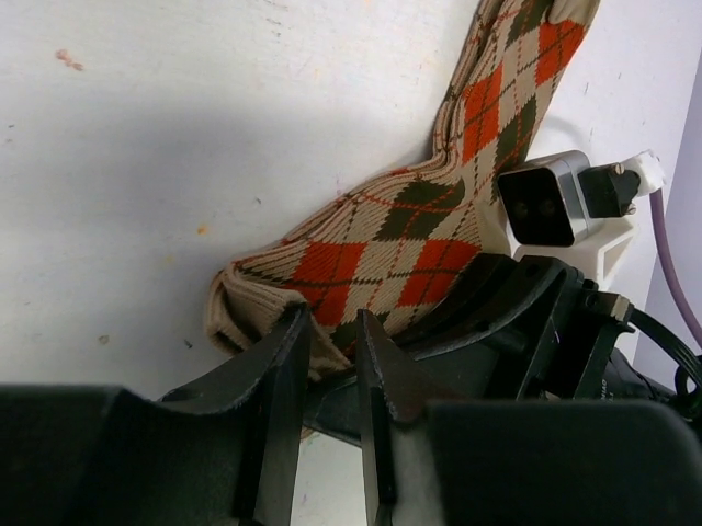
Which lies at the greater depth: pixel (414,366) or pixel (341,384)?
Answer: Pixel (341,384) is further away.
Depth comparison between pixel (355,246) and pixel (262,33): which is farther?
Answer: That would be pixel (355,246).
what depth is pixel (346,216) at
Answer: Roughly 165 mm from the viewpoint.
What's the depth of pixel (116,342) in this frame?
Answer: Estimated at 128 mm.
What's the distance to pixel (169,63) from the camera position?
Answer: Depth: 122 mm.
Quick check: how far is pixel (346,216) from pixel (341,384)?
Answer: Looks like 64 mm.
Tell me how far it is between pixel (414,366) and pixel (355,246).
Answer: approx 84 mm
